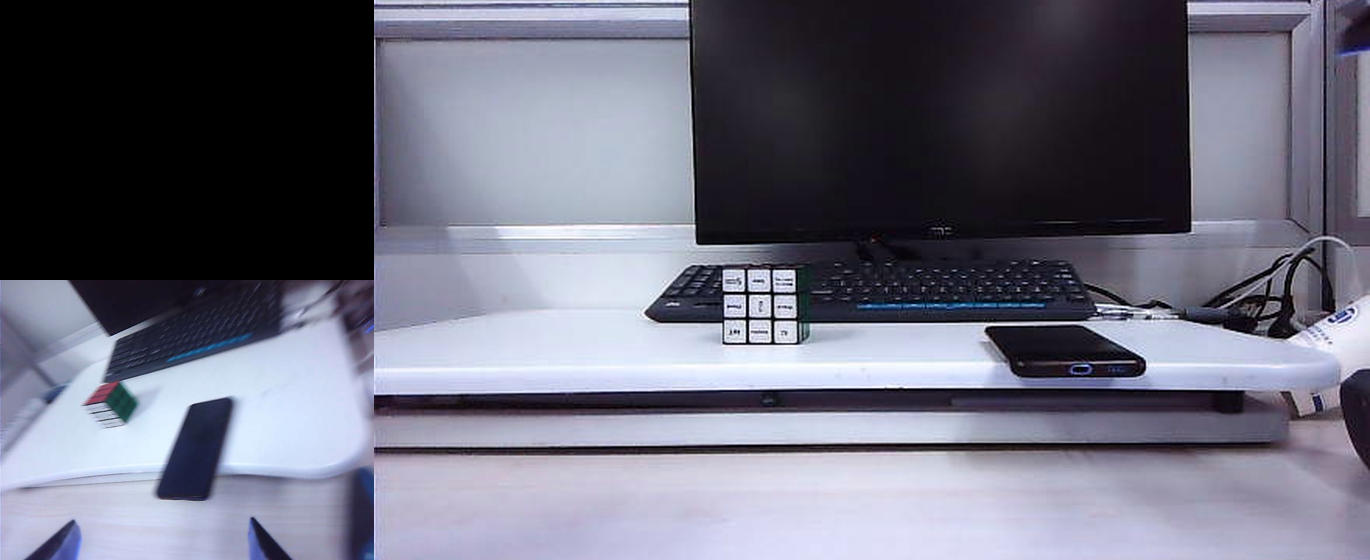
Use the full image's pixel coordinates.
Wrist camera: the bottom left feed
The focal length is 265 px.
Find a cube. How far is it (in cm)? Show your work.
Pixel: (111, 404)
Edge pixels: (96, 389), (127, 421)
Span in the image = √((127 - 96)² + (421 - 389)²) = 45 px
Actual span ≈ 7.9 cm
Distance from the camera = focal length × actual span / span in the image = 265 × 7.9 / 45 = 46.5 cm
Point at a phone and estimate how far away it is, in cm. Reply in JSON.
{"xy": [196, 448], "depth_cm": 32.0}
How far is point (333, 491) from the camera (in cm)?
27.4
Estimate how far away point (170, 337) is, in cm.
58.0
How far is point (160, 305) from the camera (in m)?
0.598
